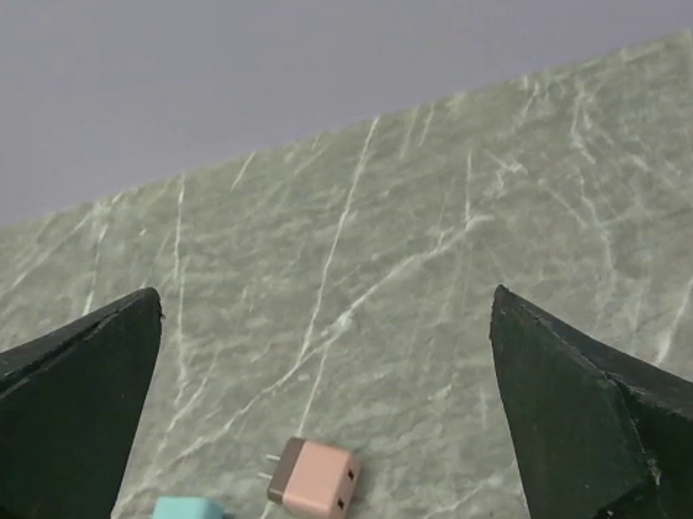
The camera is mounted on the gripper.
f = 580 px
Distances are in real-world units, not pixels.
Query: Tell me the distance between pixel column 26, row 255 and pixel column 19, row 127. Round it.
Result: about 15 cm
Query: pixel column 610, row 515 further from lens than pixel column 48, row 13
Result: nope
Query: Could you figure out which of pixel column 26, row 255 and pixel column 191, row 37 is farther away?
Result: pixel column 26, row 255
Query: How far does pixel column 193, row 143 lie from the point of view of this shot? Round it.
Result: about 66 cm
